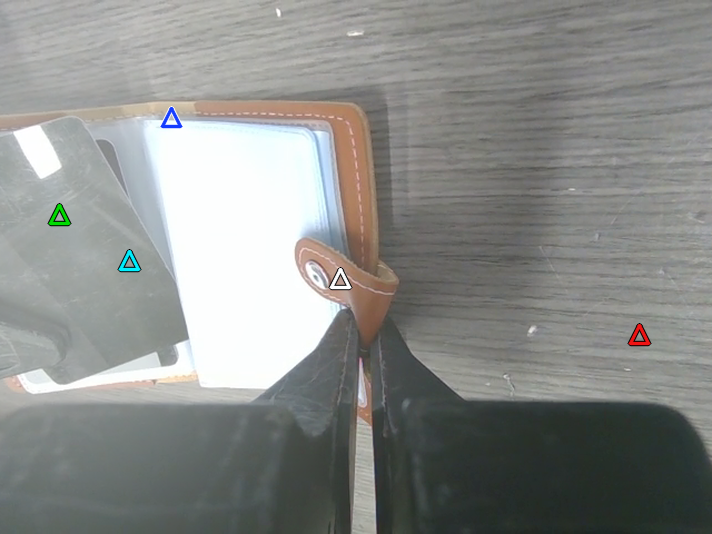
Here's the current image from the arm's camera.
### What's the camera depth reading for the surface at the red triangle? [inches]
approximately 4.8 in

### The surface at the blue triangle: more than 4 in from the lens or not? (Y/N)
Y

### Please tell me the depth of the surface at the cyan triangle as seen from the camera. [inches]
approximately 6.3 in

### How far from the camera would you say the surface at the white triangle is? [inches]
approximately 5.0 in

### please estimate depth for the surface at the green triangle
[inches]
approximately 5.8 in

